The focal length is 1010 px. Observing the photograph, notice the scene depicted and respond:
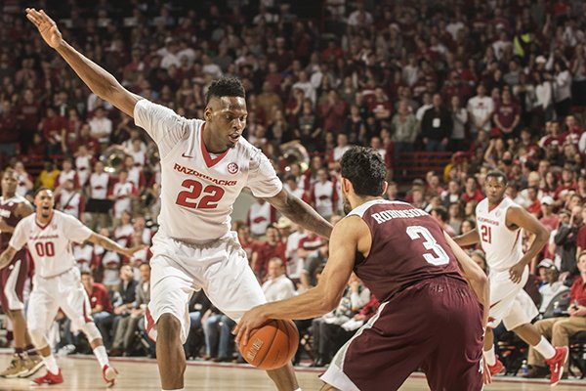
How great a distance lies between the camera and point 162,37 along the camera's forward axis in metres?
23.6

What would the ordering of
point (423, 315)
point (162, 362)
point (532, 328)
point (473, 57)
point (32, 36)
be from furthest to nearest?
point (32, 36)
point (473, 57)
point (532, 328)
point (162, 362)
point (423, 315)

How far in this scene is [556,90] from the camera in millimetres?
17375

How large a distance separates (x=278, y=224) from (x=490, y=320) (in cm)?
614

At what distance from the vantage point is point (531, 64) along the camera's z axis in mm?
18000

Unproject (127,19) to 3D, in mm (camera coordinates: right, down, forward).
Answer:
(-4110, -4377, 25172)

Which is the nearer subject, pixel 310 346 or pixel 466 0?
pixel 310 346

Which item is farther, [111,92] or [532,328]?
[532,328]

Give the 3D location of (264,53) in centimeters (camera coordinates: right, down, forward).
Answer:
(-63, -312, 2228)

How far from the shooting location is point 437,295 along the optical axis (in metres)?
4.90

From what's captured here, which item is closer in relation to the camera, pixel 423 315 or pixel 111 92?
pixel 423 315

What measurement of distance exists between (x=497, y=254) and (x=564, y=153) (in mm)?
5006

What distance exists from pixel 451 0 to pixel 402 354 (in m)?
17.4

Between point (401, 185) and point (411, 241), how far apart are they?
42.7ft

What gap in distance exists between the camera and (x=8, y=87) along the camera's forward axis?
2230 centimetres

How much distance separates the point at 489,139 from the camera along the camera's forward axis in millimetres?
16547

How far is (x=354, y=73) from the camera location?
19.9m

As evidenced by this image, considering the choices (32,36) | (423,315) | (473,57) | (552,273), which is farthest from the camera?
(32,36)

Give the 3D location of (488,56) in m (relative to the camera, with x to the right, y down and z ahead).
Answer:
(3.59, -2.55, 18.59)

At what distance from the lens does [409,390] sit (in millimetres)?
9719

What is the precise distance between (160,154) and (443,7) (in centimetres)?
1539

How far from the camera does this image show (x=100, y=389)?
1016 centimetres

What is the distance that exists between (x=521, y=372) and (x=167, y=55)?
12.9m
